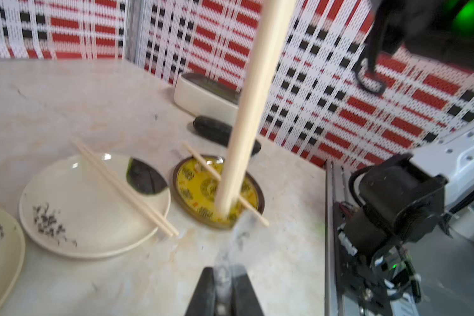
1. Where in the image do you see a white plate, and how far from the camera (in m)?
(x=62, y=198), 0.241 m
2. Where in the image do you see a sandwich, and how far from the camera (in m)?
not in the image
